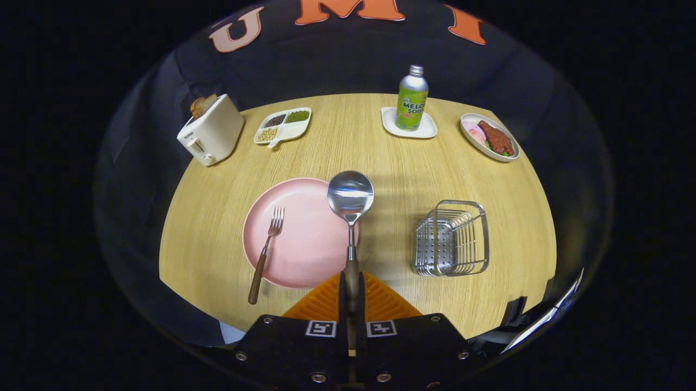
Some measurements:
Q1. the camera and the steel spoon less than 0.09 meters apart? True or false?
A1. False.

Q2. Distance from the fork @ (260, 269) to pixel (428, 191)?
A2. Around 0.330 meters.

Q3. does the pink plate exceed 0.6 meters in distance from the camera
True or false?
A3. False.

